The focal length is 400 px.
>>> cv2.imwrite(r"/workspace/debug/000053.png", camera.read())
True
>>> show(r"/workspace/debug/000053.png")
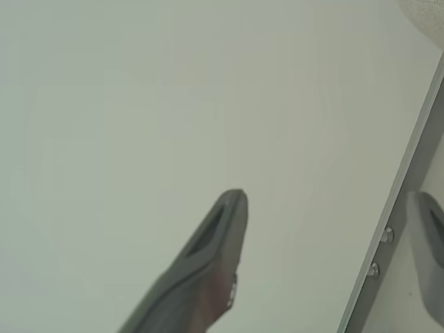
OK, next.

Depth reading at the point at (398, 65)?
I'd say 65.9 cm.
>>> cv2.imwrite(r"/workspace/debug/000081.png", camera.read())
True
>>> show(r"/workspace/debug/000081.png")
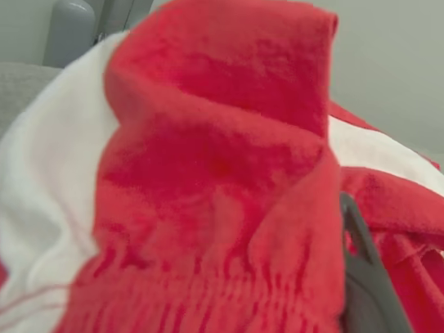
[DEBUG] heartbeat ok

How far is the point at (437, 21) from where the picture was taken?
Roughly 51.1 cm from the viewpoint.
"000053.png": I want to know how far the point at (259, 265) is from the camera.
Its depth is about 83.6 cm.
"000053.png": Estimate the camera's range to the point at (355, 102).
About 68.7 cm from the camera.
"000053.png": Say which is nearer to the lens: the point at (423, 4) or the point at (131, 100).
I'd say the point at (423, 4).
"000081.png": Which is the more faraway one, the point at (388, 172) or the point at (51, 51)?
the point at (51, 51)
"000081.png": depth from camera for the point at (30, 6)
45.7 cm, roughly.
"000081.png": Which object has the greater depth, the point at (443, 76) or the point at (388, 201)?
It would be the point at (443, 76).
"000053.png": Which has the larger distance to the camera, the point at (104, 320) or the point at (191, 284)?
the point at (104, 320)
